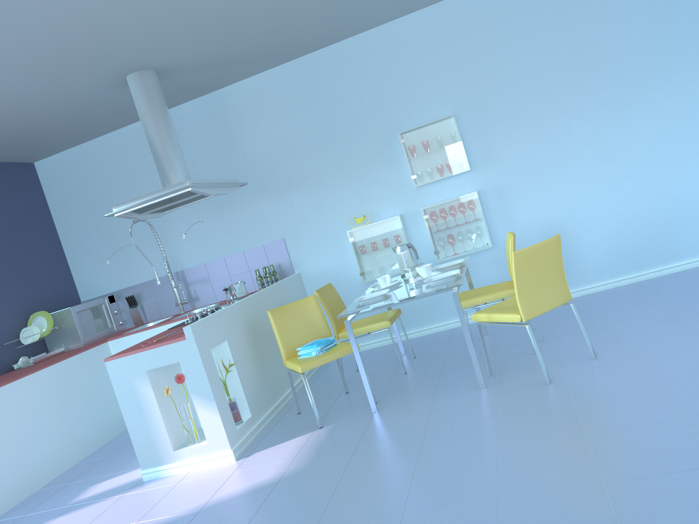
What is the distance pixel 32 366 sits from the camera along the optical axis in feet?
15.5

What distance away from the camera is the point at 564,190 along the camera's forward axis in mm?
4653

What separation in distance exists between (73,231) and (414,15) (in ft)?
12.0

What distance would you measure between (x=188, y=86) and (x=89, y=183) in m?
1.50

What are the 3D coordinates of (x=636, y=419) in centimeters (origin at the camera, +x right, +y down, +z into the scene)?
(113, 62, 239)

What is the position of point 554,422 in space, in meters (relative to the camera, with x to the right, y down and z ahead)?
(0.88, 0.69, 2.60)

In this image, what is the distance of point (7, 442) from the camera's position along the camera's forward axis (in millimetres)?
3903

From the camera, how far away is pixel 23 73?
3.59 metres

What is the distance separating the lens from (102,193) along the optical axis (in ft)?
18.3

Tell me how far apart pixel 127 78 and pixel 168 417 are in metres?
2.33

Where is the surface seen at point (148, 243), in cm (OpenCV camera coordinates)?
(-184, -17, 554)

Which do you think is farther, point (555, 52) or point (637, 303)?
point (555, 52)

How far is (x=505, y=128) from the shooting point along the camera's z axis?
15.4 ft

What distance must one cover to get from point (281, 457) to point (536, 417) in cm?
134

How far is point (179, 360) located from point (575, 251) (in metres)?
3.07

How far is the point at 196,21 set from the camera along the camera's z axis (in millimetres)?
3623

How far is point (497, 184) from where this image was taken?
4762mm

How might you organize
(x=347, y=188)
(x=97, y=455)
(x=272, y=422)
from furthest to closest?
(x=347, y=188), (x=97, y=455), (x=272, y=422)

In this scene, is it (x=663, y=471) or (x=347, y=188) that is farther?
(x=347, y=188)

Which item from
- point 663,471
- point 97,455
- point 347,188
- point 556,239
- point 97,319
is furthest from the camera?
point 97,319

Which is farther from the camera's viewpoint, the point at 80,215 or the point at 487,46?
the point at 80,215

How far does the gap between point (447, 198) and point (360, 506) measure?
2.98 metres

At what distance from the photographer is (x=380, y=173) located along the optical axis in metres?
4.96
